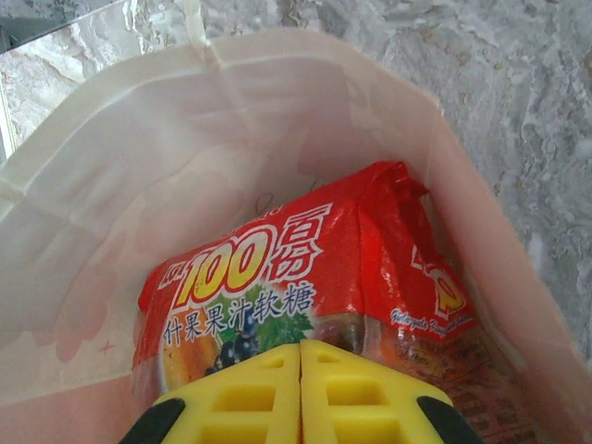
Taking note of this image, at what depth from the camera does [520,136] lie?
13.30 inches

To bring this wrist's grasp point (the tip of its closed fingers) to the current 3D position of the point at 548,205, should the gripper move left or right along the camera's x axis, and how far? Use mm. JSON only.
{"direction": "right", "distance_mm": 225}

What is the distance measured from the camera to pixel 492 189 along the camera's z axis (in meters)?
0.331

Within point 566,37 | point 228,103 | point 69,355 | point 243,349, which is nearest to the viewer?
point 243,349

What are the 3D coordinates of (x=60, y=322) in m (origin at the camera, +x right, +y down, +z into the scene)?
(-0.095, 0.040, 0.143)

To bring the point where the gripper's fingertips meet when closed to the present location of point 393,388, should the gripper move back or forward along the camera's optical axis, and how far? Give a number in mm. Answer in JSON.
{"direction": "back", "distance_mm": 27}

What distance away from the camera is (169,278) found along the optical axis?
15.3 cm

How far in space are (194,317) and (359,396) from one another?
7.0cm

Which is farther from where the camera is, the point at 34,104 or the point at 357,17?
the point at 34,104

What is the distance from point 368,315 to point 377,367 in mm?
21

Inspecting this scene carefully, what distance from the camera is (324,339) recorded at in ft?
0.309

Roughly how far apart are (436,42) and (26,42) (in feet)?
1.560

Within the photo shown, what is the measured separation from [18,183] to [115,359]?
9.6cm

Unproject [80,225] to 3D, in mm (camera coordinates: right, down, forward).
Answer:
(-82, 1, 135)

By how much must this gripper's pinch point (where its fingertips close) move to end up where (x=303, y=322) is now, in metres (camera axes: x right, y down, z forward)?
(0.001, -0.009, 0.004)

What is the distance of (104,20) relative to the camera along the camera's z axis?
422 millimetres

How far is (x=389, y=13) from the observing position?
380mm

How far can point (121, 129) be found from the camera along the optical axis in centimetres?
12.4

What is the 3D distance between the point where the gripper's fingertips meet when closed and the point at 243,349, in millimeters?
21

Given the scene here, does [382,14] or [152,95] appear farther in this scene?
[382,14]

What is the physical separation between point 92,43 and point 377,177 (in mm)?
445

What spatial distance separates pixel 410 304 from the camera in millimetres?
103

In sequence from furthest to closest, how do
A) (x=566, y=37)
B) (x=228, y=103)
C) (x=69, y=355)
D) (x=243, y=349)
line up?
(x=566, y=37)
(x=69, y=355)
(x=228, y=103)
(x=243, y=349)

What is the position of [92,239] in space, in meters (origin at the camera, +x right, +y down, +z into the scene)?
(-0.082, 0.007, 0.144)

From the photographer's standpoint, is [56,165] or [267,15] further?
[267,15]

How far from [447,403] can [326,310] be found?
39mm

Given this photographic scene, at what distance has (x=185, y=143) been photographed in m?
0.143
